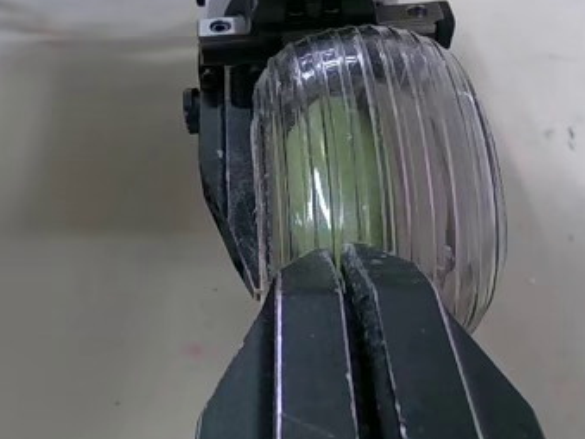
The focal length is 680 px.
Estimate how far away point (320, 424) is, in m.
0.061
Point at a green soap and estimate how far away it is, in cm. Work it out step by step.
Pixel: (335, 199)
Edge pixels: (288, 179), (377, 174)
Size in pixels = √((377 − 288)² + (179 − 174)²) = 89 px
Real size ≈ 1.7 cm
Distance = focal length × real size / size in pixels = 680 × 1.7 / 89 = 13.0 cm
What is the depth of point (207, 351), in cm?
20.2
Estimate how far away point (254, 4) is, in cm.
18.6
